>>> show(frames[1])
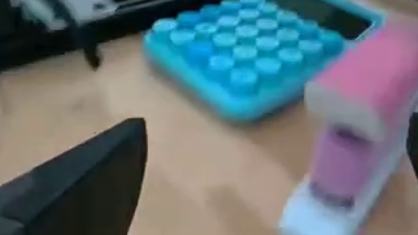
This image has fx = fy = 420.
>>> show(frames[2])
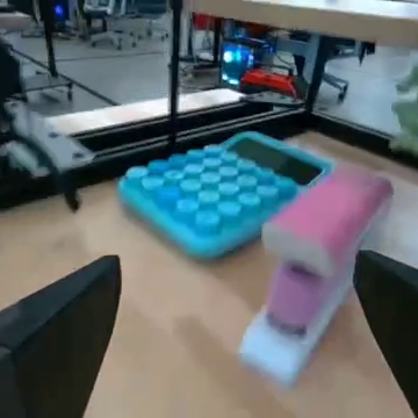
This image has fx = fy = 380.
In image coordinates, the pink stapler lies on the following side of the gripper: right.
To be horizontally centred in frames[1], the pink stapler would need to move left.
